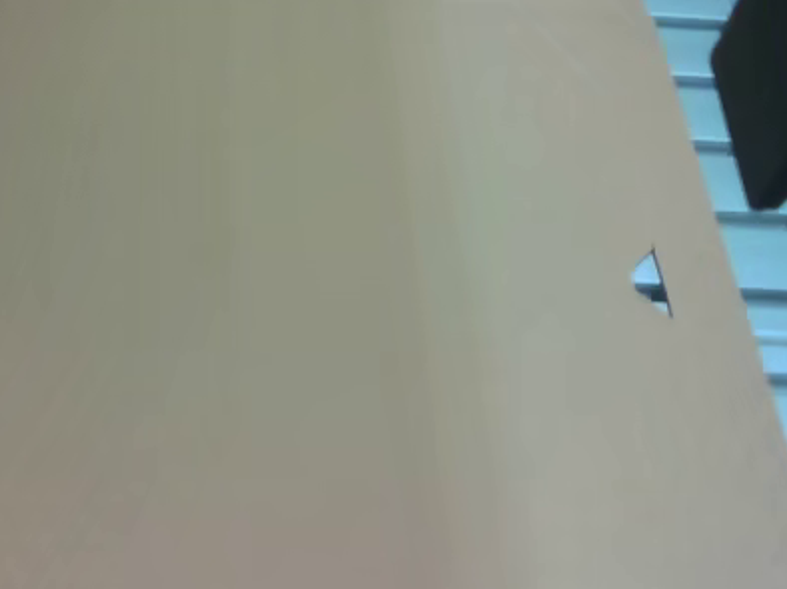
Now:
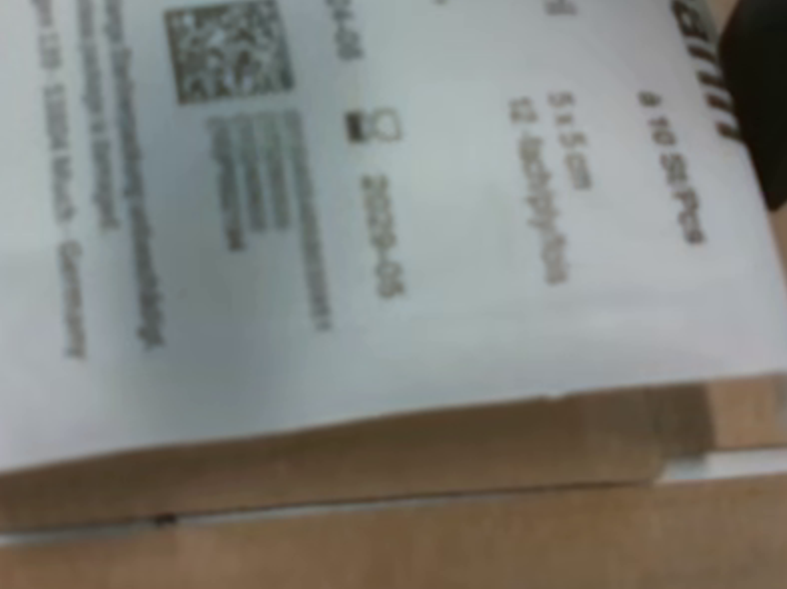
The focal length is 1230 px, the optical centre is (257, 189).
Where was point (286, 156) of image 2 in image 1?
out of view
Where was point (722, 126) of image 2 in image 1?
out of view
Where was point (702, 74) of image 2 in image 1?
out of view
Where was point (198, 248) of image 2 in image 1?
out of view
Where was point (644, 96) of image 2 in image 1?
out of view
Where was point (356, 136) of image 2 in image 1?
out of view
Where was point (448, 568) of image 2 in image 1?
out of view
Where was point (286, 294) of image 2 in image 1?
out of view
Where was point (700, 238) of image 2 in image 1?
out of view
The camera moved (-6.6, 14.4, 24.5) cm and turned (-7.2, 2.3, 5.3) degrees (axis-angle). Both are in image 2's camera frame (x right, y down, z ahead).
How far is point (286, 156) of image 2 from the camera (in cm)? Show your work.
Match in image 1: out of view, so can't triangulate
Depth by eye ≈ 8.6 cm
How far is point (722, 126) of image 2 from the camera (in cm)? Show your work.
Match in image 1: out of view, so can't triangulate
Depth by eye ≈ 9.3 cm
